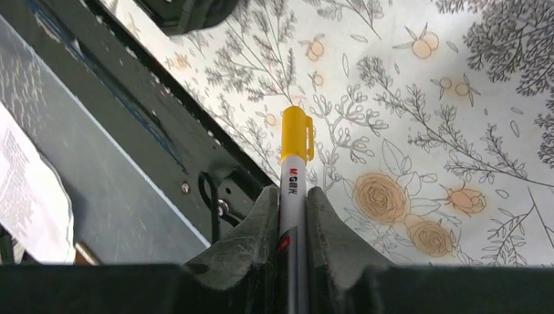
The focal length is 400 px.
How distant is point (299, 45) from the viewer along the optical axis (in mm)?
253

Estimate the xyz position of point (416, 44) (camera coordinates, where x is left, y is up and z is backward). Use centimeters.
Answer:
(-7.6, 6.1, -20.9)

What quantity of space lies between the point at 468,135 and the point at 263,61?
0.143 meters

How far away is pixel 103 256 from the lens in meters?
0.607

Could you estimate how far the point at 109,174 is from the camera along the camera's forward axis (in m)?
0.485

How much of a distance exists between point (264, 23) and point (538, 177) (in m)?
0.187

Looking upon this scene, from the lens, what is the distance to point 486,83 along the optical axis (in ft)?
0.642

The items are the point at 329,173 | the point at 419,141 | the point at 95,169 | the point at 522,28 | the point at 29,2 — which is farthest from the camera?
the point at 95,169

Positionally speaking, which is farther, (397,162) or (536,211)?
(397,162)

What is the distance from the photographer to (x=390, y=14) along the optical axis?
210 mm

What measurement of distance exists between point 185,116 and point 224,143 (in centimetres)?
4.5

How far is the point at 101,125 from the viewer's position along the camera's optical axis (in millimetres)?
444

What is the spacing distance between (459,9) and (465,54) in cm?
2.3

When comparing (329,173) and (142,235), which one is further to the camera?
(142,235)

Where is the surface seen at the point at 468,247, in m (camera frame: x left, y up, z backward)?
(-0.119, -0.056, -0.240)

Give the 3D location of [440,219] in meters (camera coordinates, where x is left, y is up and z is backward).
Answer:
(-0.103, -0.039, -0.244)

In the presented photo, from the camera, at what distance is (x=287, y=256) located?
11.5 centimetres

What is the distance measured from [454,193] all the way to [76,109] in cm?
42.0

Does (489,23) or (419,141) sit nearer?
(489,23)

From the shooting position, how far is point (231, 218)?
14.04 inches

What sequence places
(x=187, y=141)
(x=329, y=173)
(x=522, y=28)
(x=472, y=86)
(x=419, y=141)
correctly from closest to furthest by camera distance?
1. (x=522, y=28)
2. (x=472, y=86)
3. (x=419, y=141)
4. (x=329, y=173)
5. (x=187, y=141)

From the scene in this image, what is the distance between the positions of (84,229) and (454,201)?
55.4 centimetres

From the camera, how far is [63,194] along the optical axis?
0.577 m
